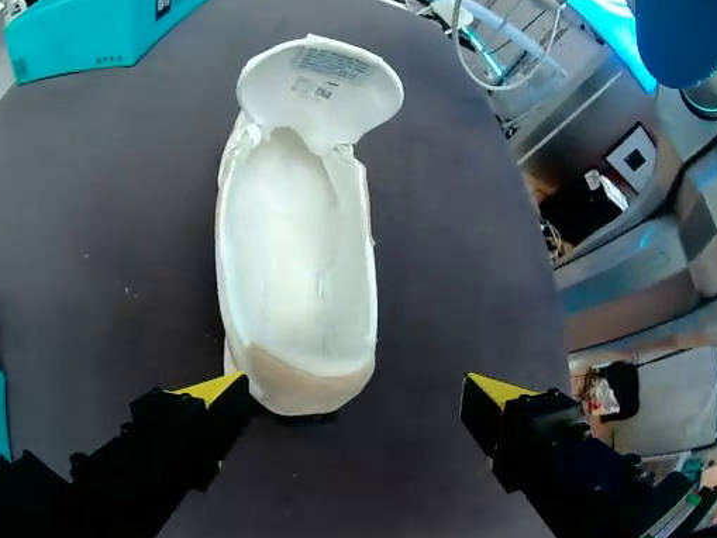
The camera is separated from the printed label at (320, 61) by 0.110 metres.
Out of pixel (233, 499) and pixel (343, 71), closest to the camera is pixel (343, 71).
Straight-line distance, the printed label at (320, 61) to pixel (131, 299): 0.209 metres.
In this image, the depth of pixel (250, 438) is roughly 0.180 metres.
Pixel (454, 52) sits 0.609 metres from the camera.
